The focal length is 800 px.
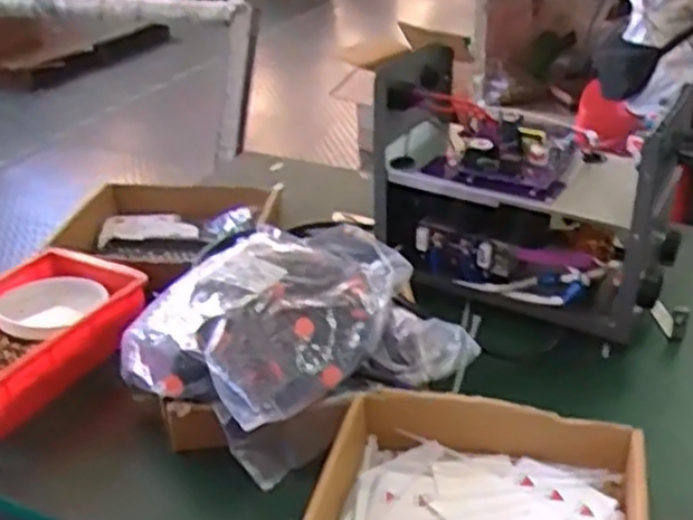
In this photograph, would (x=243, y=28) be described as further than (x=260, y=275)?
Yes

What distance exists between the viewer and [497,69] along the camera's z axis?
283.0 centimetres

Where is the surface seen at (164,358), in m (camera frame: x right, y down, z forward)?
(-0.141, 0.077, 0.637)

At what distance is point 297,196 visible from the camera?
3.695 feet

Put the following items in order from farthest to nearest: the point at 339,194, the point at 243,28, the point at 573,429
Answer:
1. the point at 243,28
2. the point at 339,194
3. the point at 573,429

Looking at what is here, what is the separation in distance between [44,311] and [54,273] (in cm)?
3.9

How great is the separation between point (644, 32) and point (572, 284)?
139.6 centimetres

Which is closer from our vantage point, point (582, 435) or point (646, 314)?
point (582, 435)

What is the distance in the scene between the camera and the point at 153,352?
65.4cm

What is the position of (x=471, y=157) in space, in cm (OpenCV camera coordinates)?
(12.3, -10.1, 77.6)

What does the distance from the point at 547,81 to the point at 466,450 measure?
7.854 feet

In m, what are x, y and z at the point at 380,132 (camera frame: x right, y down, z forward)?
(0.035, -0.130, 0.809)

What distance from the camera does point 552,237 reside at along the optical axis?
0.798 m

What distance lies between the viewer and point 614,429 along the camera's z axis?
57.9 cm

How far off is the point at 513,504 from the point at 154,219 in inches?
23.17

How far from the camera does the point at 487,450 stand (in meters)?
0.616

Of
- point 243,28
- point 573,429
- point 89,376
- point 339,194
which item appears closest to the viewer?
point 573,429

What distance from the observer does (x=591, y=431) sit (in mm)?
583

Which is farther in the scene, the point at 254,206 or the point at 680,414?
the point at 254,206

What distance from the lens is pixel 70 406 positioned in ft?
2.382

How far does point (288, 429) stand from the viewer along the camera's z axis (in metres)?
0.620

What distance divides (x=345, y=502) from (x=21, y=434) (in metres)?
0.306

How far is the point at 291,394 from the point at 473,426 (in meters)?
0.146
